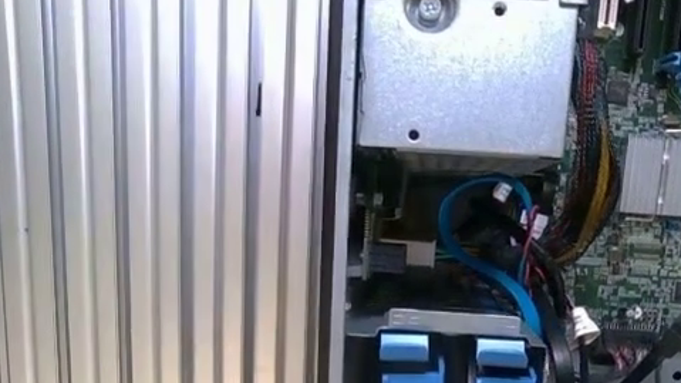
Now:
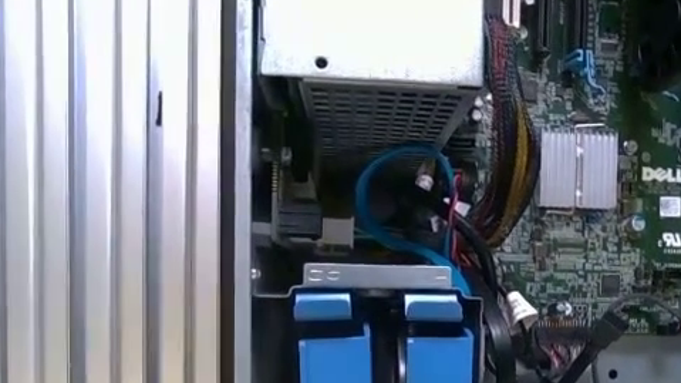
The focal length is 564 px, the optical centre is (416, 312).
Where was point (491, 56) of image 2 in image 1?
[580, 82]
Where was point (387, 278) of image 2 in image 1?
[462, 324]
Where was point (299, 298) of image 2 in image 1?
[384, 339]
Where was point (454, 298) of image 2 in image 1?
[521, 346]
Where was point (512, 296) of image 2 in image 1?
[577, 312]
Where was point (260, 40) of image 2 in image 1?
[360, 112]
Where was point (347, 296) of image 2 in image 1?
[426, 339]
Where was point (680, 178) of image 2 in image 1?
out of view
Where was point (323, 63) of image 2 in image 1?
[415, 135]
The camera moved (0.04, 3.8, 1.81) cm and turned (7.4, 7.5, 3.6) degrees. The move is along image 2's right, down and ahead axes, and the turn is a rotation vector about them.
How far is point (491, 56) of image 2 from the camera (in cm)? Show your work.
Match in image 1: (580, 82)
Lens distortion: small
Corrected for the turn = (580, 82) rotated by (-7.4, -7.5, -3.6) degrees = (486, 161)
Shift in y = 161 - 56 = 105 px
Pixels from centre = 161 - 312 = -151 px
Depth = (focal length * move down - pixels from centre * move ahead) / shift = (564 * 3.8 - (-151) * 1.81) / 105 = (2143.2 - (-273.31)) / 105 = 2416.51 / 105 = 23.0 cm
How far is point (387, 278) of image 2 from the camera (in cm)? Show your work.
Match in image 1: (462, 324)
Lens distortion: small
Corrected for the turn = (462, 324) rotated by (-7.4, -7.5, -3.6) degrees = (391, 397)
Shift in y = 397 - 278 = 119 px
Pixels from centre = 397 - 312 = 85 px
Depth = (focal length * move down - pixels from centre * move ahead) / shift = (564 * 3.8 - 85 * 1.81) / 119 = (2143.2 - 153.85) / 119 = 1989.35 / 119 = 16.7 cm
